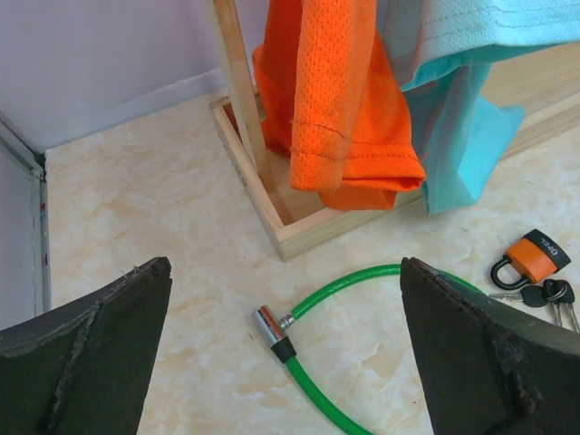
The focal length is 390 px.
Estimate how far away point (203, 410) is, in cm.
37.4
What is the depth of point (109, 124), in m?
0.607
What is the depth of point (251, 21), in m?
0.551
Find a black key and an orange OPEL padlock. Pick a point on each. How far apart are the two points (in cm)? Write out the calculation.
Black key: at (533, 298), depth ≈ 38.6 cm
Orange OPEL padlock: at (536, 256), depth ≈ 39.1 cm
Difference across the image ≈ 4.2 cm
Depth difference = 39.1 - 38.6 = 0.5 cm
Distance = sqrt(difference across the image^2 + depth difference^2) = sqrt(4.2^2 + 0.5^2) = 4.2 cm
